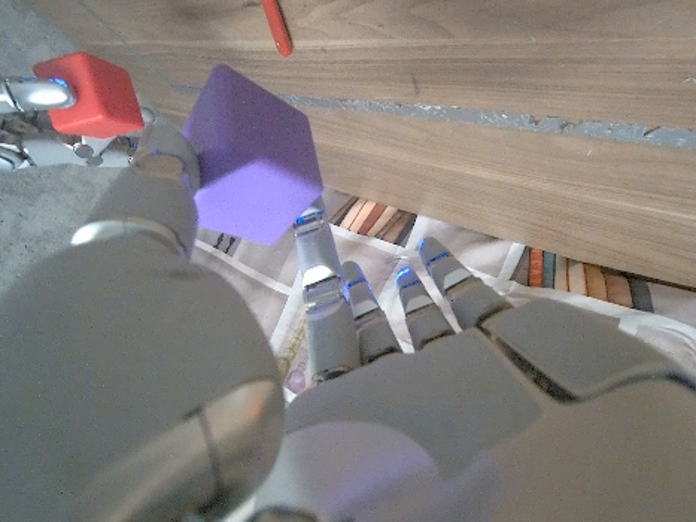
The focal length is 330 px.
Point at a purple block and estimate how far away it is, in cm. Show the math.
Position in the image: (245, 129)
Endpoints: (209, 227), (284, 103)
Size in the image = √((284 − 209)² + (227 − 103)²) = 145 px
Real size ≈ 5.5 cm
Distance from the camera = focal length × real size ÷ size in the image = 330 × 5.5 ÷ 145 = 12.5 cm
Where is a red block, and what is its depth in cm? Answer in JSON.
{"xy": [103, 117], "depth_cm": 23.1}
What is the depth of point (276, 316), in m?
0.702
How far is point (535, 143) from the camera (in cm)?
31.4
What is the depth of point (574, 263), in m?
0.486
